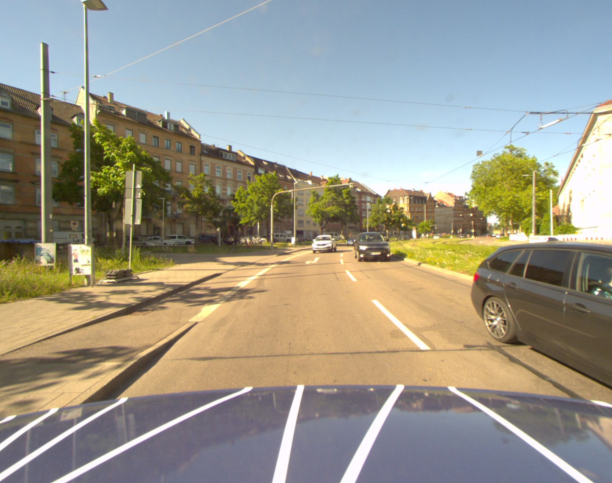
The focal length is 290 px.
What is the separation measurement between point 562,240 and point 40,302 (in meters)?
30.9

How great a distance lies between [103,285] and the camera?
9.23 meters

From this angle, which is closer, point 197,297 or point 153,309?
point 153,309

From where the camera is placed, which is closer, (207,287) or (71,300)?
(71,300)

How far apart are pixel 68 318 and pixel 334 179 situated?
53305mm

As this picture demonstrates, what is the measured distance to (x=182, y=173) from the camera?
162 feet

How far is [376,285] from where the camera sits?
9474 millimetres

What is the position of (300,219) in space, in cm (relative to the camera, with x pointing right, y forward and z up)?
(-142, 7539, 572)

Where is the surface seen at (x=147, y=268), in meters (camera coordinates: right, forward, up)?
(-7.52, 13.82, -1.29)

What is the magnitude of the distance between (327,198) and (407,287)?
151 ft

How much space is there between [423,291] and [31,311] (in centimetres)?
945

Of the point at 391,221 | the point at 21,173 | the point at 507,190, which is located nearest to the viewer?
the point at 21,173

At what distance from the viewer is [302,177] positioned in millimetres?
78794

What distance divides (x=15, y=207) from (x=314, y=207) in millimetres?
43672

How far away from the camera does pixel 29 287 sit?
24.3 ft

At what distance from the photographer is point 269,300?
779 cm

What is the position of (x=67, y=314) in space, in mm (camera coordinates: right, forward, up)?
(-5029, 6134, -1545)

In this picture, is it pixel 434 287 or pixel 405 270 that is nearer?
pixel 434 287

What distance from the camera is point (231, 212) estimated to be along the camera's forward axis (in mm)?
58531

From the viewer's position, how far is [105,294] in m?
8.18

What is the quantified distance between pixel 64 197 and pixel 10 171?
57.6 ft

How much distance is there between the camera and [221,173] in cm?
5587

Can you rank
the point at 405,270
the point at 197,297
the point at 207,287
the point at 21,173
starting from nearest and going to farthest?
the point at 197,297 < the point at 207,287 < the point at 405,270 < the point at 21,173
